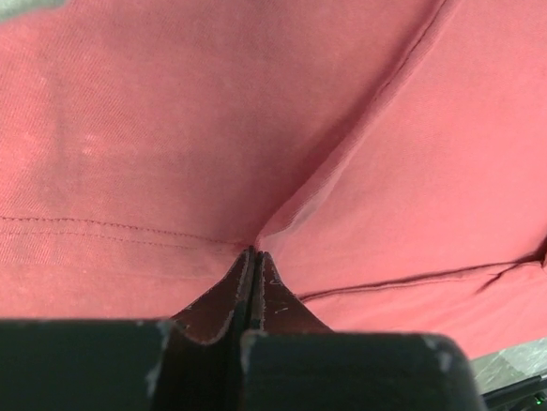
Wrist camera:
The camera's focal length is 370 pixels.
1. Can you tell how much farther the camera is from point (364,305) than from the red fabric located at (368,129) in millimetres?
~70 mm
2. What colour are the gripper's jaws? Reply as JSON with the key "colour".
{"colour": "black"}
3. Between point (35,303) and point (108,49), what's closest to the camera?
Point (108,49)
4. For my depth test, please say which of point (76,159) and point (507,350) is the farther object.
Point (507,350)
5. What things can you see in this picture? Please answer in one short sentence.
A piece of reddish-pink cloth with stitched seams lies on a pale surface, with a dark gripper at the bottom edge and a bit of a black object in the lower right corner.
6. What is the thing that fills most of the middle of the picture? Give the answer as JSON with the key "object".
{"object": "folded fabric"}
7. What's the depth to point (417,57) in millimetres?
~147 mm
